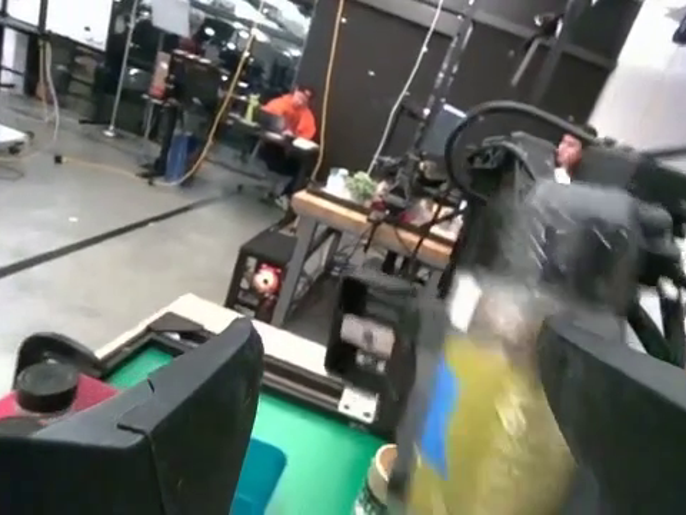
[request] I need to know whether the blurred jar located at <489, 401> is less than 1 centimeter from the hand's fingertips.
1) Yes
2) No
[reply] 2) No
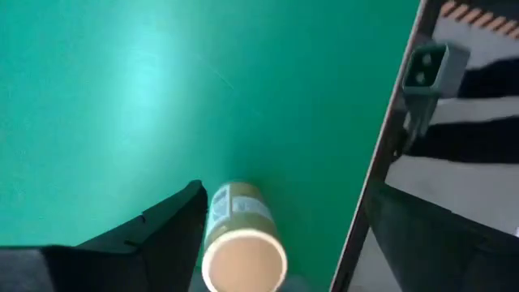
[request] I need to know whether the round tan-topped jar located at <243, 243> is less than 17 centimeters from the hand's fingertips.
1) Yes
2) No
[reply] 1) Yes
